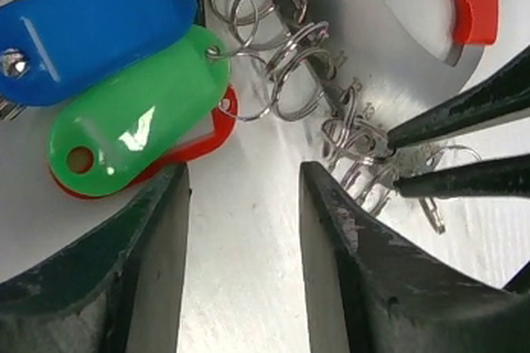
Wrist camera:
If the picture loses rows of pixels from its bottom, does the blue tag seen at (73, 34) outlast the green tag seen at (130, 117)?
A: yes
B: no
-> A
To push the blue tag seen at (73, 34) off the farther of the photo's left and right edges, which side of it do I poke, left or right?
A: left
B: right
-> A
